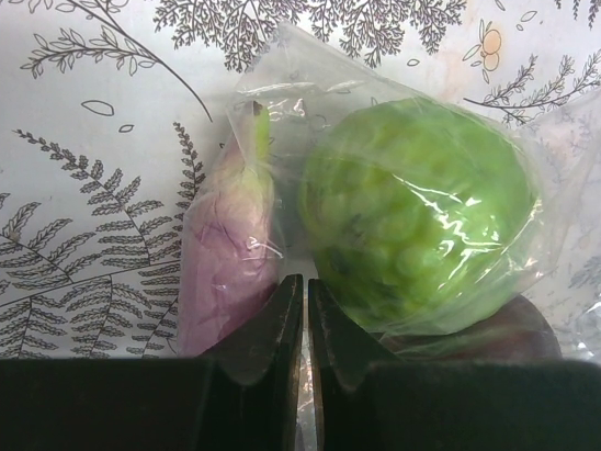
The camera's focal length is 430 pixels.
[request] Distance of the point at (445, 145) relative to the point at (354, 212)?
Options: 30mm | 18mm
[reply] 30mm
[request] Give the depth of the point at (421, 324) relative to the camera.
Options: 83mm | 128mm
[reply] 128mm
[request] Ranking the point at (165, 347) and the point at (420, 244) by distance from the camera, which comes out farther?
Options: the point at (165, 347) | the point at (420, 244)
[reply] the point at (165, 347)
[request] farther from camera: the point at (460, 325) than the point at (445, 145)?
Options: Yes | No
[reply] Yes
